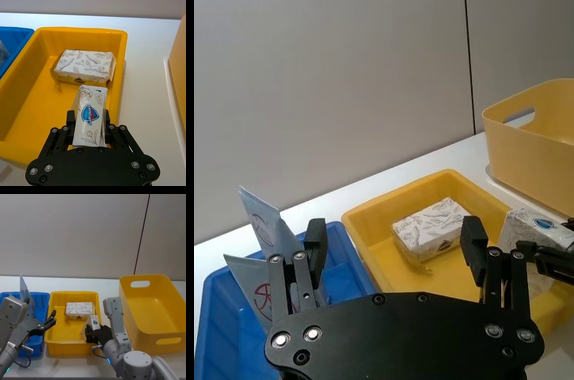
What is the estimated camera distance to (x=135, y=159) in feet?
0.353

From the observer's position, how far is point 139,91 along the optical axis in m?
0.285

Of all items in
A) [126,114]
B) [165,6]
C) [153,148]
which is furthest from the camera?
[165,6]

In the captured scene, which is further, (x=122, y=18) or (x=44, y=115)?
(x=122, y=18)

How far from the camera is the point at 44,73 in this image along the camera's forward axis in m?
0.315

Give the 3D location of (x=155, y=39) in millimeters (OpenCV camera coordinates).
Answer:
(148, -128, 372)

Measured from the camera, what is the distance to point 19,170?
21.2cm

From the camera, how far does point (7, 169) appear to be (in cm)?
21.2

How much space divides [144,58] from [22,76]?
9.93 inches

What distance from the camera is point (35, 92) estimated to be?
0.288m

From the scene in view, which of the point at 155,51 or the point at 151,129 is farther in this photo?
the point at 155,51

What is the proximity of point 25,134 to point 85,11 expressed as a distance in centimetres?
39.5

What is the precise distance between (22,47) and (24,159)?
0.199 meters

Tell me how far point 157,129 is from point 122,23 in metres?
0.299

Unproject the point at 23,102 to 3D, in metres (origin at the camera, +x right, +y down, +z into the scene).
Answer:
(-0.126, 0.017, 0.267)

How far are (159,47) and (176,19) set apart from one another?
0.146 metres

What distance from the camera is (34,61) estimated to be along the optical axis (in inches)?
11.32

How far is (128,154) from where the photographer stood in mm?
112

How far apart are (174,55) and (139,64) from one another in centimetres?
6.9

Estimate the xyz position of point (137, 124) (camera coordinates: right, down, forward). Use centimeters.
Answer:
(7.1, 5.0, 24.9)

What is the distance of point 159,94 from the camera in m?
0.281

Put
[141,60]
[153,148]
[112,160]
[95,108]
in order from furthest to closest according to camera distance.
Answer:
[141,60]
[153,148]
[95,108]
[112,160]

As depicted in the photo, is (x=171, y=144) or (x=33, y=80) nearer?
(x=171, y=144)
